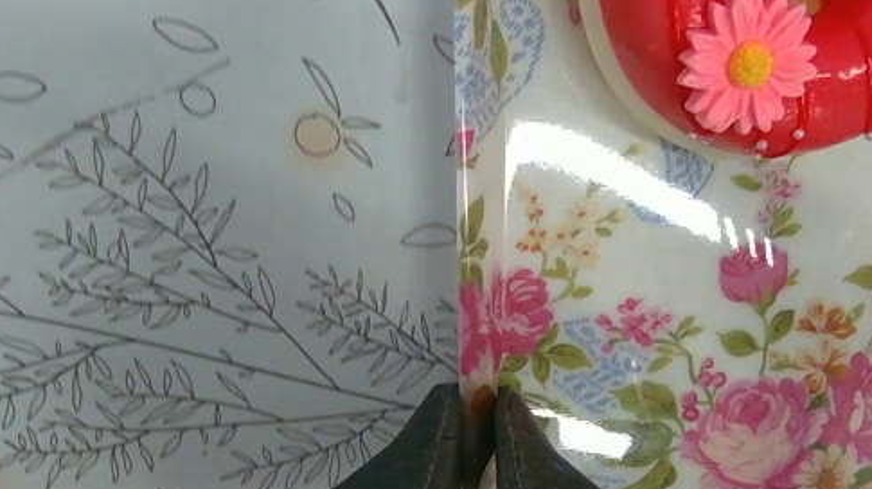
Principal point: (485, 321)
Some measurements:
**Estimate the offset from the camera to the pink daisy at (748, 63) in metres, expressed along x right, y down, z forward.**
(0.041, -0.040, 0.109)

